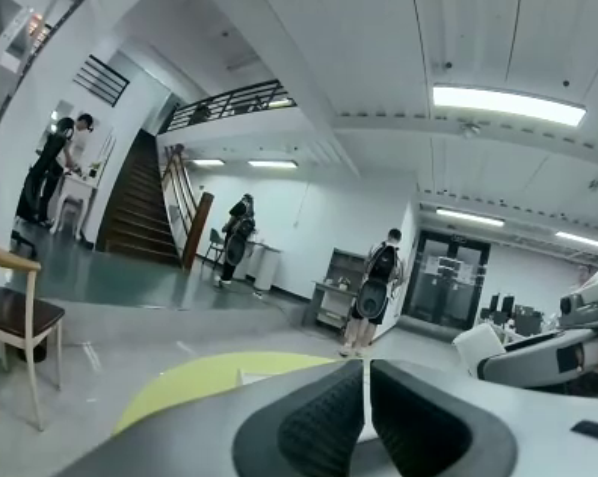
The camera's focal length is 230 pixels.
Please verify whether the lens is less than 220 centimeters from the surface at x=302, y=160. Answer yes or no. No.
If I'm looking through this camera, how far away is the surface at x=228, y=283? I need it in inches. ~142.1 inches.
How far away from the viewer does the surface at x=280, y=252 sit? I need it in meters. ~4.101 meters.
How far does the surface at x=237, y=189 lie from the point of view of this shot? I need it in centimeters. ~537.7 centimeters.
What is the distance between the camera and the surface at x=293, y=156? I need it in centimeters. ~458.5 centimeters.
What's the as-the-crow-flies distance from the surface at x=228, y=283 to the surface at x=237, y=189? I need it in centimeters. ~254.4 centimeters.
